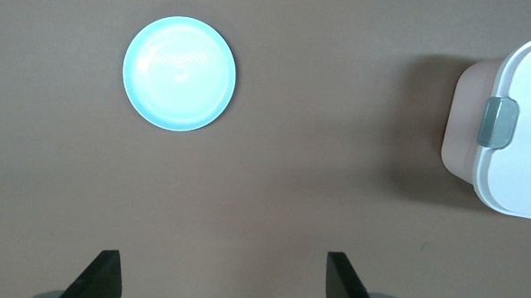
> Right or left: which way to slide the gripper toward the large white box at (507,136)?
The large white box at (507,136)? right.
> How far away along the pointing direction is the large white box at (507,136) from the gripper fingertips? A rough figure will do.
11 in along the approach axis.
